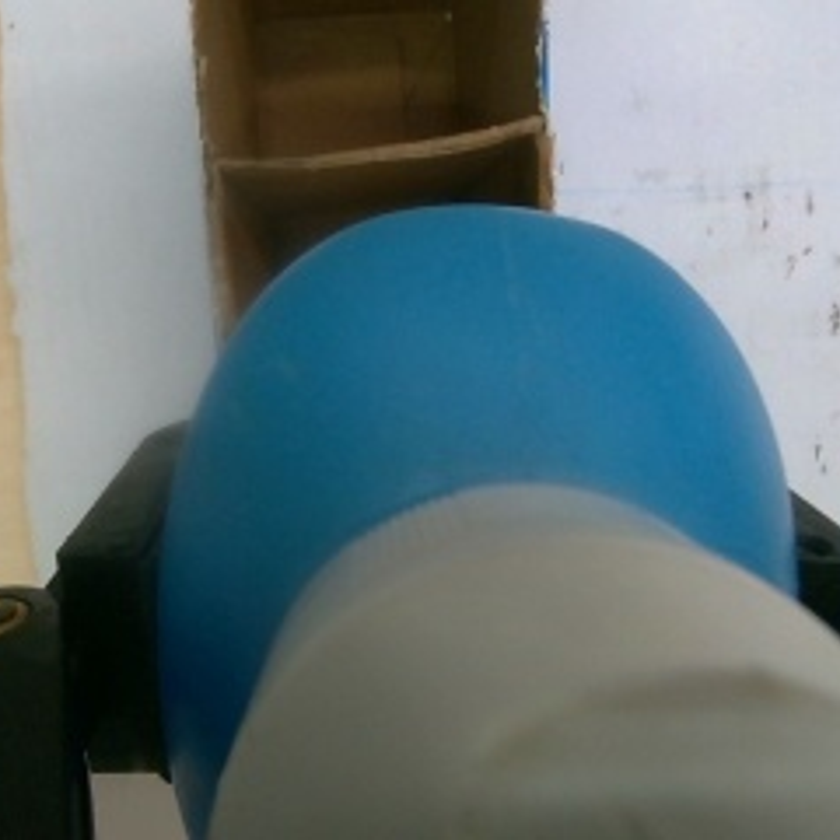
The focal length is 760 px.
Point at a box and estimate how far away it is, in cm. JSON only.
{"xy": [372, 96], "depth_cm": 37.0}
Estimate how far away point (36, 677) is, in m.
0.073
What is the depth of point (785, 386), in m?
0.393
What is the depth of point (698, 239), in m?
0.385
